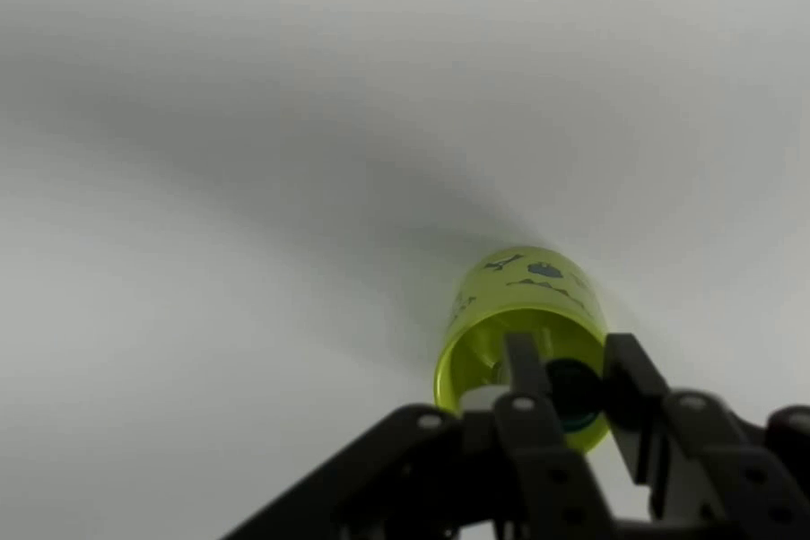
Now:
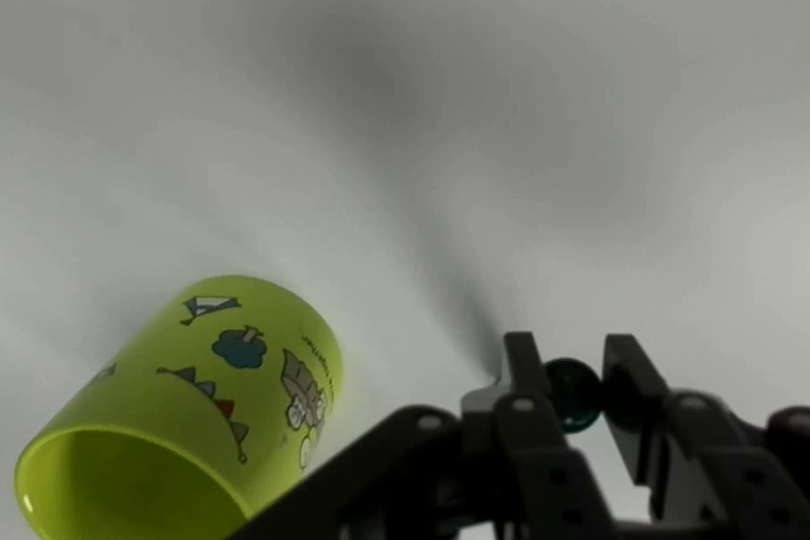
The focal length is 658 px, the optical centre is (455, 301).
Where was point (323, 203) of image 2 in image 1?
[564, 166]
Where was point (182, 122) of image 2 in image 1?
[458, 141]
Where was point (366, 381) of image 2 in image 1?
[619, 305]
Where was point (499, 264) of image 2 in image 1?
[701, 168]
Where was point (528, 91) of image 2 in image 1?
[693, 35]
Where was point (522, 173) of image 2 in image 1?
[702, 93]
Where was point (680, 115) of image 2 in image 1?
[802, 14]
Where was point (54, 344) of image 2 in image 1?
[373, 355]
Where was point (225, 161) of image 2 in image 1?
[490, 159]
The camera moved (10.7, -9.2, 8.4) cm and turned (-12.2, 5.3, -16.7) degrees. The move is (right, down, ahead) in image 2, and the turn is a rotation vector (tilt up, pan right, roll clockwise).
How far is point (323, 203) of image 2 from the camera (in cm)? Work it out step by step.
Same point in image 1: (564, 166)
Lens distortion: small
With the camera's turn undone = (564, 166) rotated by (12.2, -5.3, 16.7) degrees = (565, 47)
Parallax in x = 565 - 323 = 242 px
Pixels from centre = 565 - 455 = 110 px
Depth = (focal length * move right - pixels from centre * move ahead) / parallax = (658 * 10.7 - 110 * 8.4) / 242 = (7040.6 - 924) / 242 = 6116.6 / 242 = 25.3 cm
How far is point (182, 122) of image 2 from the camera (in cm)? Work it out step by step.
Same point in image 1: (458, 141)
Lens distortion: small
With the camera's turn undone = (458, 141) rotated by (12.2, -5.3, 16.7) degrees = (467, -17)
Parallax in x = 467 - 182 = 285 px
Pixels from centre = 467 - 455 = 12 px
Depth = (focal length * move right - pixels from centre * move ahead) / parallax = (658 * 10.7 - 12 * 8.4) / 285 = (7040.6 - 100.8) / 285 = 6939.8 / 285 = 24.4 cm
